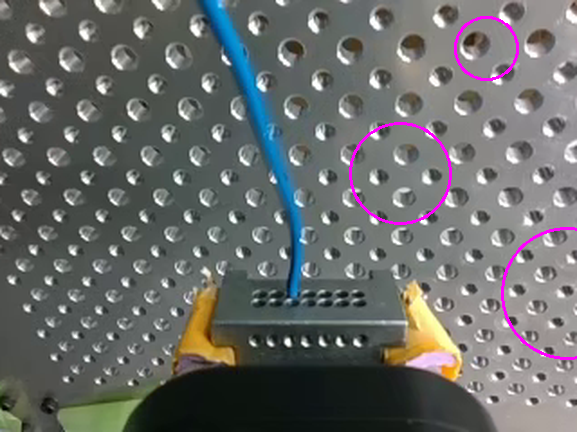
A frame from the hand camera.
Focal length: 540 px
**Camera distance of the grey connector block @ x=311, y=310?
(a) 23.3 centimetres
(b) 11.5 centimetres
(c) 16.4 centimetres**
(b)

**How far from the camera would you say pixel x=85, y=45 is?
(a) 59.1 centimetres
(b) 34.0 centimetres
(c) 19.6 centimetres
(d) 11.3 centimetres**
(c)

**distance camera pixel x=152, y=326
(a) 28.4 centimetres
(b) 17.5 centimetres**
(a)

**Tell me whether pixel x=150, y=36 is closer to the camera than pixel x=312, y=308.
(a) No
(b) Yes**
(a)

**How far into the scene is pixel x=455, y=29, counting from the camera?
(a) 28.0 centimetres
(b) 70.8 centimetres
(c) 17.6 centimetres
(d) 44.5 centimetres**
(c)

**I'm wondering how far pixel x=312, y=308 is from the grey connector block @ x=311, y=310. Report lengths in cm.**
0.1 centimetres

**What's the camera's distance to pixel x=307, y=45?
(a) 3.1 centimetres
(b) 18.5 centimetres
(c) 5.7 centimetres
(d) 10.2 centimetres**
(b)

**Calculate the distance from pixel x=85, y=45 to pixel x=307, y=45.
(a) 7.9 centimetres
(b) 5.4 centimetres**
(a)

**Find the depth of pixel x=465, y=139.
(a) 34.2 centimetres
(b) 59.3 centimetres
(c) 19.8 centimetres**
(c)

